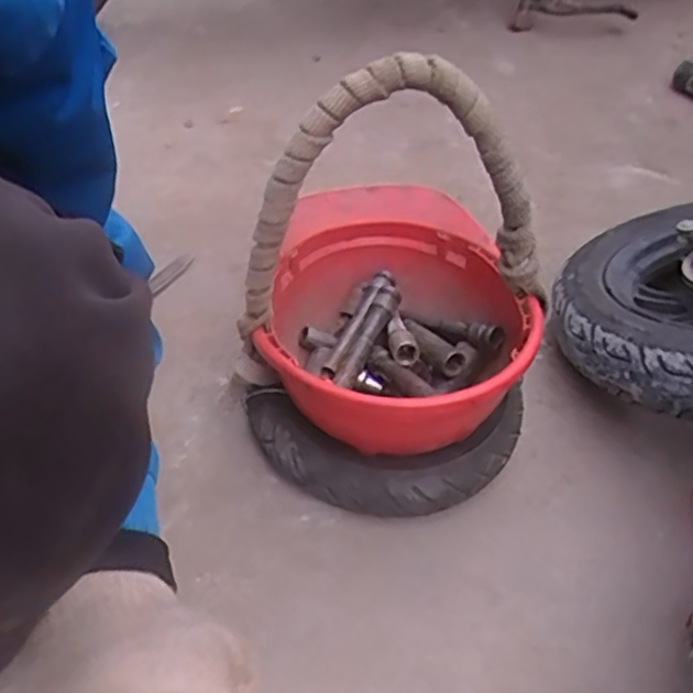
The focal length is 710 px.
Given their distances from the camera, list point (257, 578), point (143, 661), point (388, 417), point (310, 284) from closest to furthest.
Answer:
point (143, 661) < point (388, 417) < point (257, 578) < point (310, 284)

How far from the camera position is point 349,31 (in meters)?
1.277

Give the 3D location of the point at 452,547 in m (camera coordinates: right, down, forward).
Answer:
(0.086, 0.162, 0.574)

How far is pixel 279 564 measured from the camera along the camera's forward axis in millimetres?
551

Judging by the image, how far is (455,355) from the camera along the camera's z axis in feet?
1.954

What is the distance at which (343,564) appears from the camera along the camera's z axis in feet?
1.831

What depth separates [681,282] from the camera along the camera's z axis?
2.228 ft

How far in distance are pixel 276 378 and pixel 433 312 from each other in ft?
0.540

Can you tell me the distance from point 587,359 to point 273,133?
57.6cm

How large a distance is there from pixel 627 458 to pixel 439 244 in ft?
0.846

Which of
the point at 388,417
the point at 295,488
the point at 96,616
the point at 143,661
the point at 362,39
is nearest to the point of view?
the point at 143,661

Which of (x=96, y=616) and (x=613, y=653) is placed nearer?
(x=96, y=616)

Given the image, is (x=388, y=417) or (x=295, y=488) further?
(x=295, y=488)

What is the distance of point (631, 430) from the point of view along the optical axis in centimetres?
65.9

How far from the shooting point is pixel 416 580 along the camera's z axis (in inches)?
21.75

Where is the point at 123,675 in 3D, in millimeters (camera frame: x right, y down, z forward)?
(-85, 126, 271)

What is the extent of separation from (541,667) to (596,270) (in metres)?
0.368

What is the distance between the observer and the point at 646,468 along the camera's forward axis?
634 millimetres

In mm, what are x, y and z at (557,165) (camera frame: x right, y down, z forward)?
(288, -247, 969)

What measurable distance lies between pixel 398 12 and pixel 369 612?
1124 millimetres

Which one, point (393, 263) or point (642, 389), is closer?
point (642, 389)

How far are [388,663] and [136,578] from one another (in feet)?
0.779

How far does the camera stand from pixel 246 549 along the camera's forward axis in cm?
55.5
